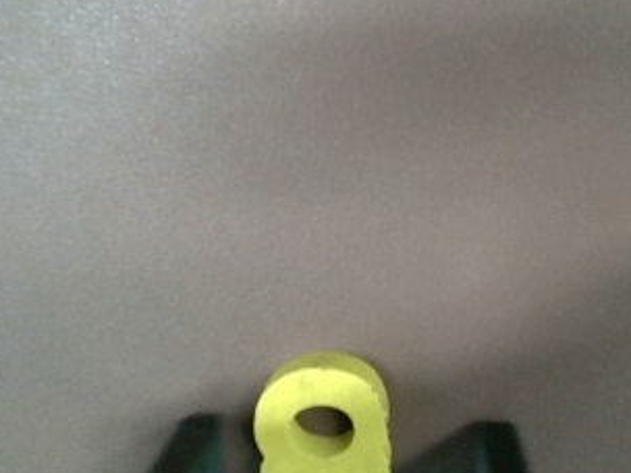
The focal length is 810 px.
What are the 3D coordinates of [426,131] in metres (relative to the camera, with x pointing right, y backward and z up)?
(0.020, -0.140, 0.018)

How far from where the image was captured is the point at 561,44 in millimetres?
133

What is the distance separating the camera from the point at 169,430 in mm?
159

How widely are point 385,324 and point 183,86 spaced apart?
56 mm

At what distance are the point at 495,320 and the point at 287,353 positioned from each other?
3.9cm

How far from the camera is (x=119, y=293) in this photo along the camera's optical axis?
15.4 centimetres

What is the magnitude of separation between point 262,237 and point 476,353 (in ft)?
0.15

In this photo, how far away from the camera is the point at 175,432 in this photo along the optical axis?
0.16 meters

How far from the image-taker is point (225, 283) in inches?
5.94

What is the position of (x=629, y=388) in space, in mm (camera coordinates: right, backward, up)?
(59, -147, -29)

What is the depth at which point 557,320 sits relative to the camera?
14.5 centimetres

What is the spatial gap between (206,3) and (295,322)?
5.9 cm

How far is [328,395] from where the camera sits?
0.15m

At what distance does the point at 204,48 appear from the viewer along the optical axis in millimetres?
141

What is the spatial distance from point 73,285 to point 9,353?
1.9 cm

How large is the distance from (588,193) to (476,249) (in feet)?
0.07

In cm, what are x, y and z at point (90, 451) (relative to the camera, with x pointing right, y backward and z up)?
(-4.2, -16.2, -4.1)

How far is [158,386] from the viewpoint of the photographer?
15.7cm

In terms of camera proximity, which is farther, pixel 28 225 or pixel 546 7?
pixel 28 225
